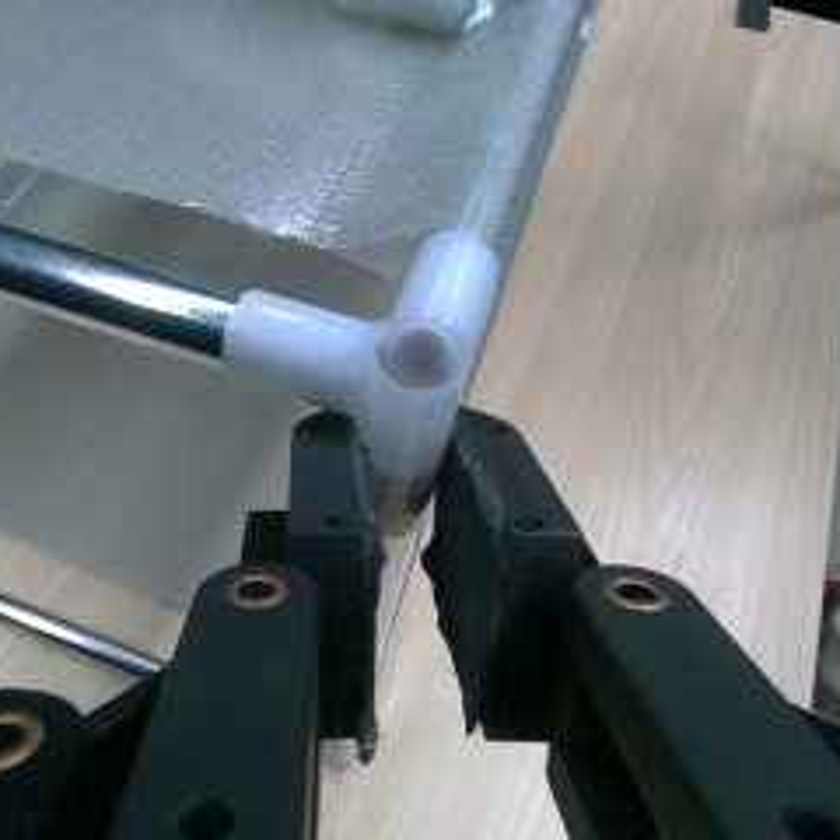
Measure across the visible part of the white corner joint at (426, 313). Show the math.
Actual size ~ 2.9 cm
Edges: (328, 408), (490, 253)
Size in pixels = sqrt((490 - 328)**2 + (408 - 253)**2) = 224 px
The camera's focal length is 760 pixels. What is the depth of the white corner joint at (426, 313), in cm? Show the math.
Depth = focal length * actual size / size in pixels = 760 * 2.9 / 224 = 9.8 cm
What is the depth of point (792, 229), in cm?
40.5
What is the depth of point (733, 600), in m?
0.290
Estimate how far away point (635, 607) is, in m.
0.069
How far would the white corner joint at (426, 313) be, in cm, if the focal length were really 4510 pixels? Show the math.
Depth = focal length * actual size / size in pixels = 4510 * 2.9 / 224 = 58.4 cm
